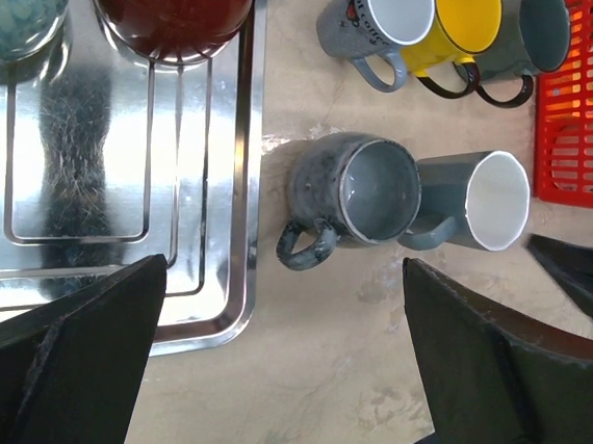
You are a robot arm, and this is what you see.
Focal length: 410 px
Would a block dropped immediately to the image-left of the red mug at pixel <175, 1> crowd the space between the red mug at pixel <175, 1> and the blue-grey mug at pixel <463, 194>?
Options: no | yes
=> no
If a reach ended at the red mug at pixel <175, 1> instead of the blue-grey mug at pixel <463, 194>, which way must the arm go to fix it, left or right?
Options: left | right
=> right
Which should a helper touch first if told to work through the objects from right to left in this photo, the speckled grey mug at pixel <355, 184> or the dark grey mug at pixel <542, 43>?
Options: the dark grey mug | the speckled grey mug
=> the dark grey mug
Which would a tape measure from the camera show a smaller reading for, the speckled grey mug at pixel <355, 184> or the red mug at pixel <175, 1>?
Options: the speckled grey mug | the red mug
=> the red mug
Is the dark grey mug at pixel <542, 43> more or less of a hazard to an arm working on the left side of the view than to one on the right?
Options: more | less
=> less
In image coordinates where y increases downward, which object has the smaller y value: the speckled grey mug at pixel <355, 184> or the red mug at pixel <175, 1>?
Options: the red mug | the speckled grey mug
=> the red mug
